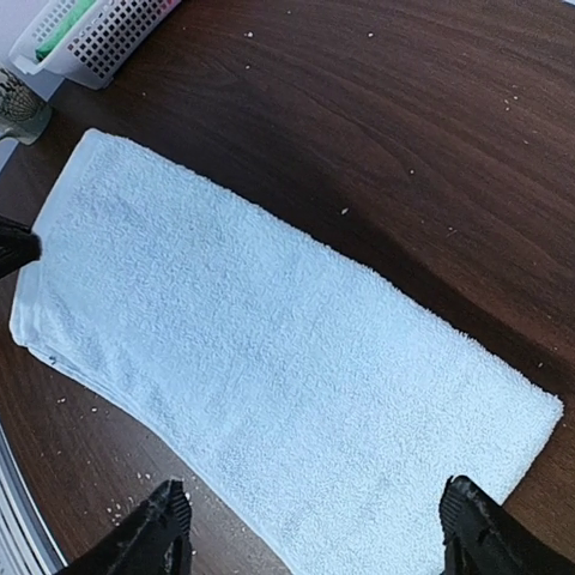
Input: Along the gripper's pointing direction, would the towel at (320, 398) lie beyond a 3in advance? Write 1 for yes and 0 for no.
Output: 1
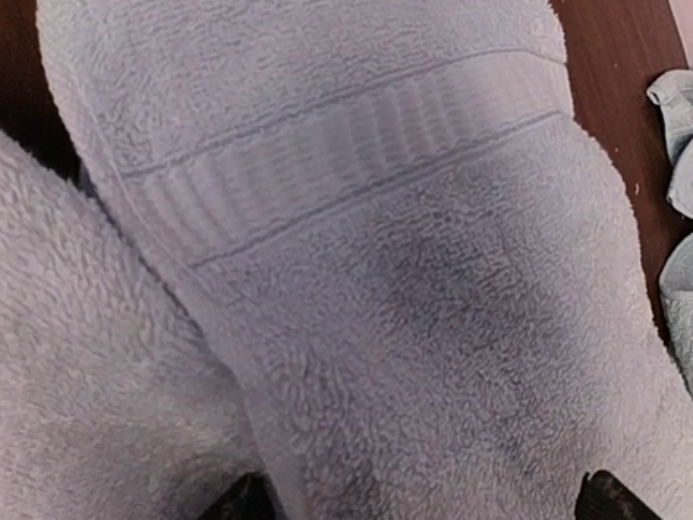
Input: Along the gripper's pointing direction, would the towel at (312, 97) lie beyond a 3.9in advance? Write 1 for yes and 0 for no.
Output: 0
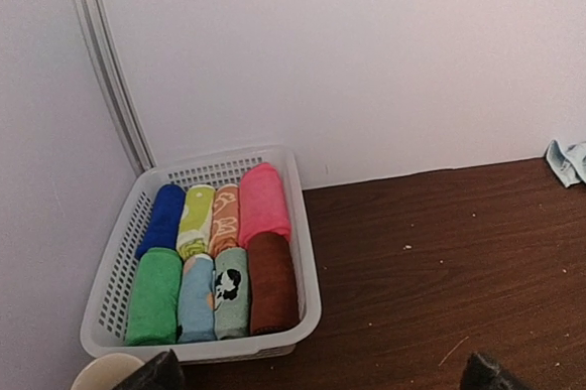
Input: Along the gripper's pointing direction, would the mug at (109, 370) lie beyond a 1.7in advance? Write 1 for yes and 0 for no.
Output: 1
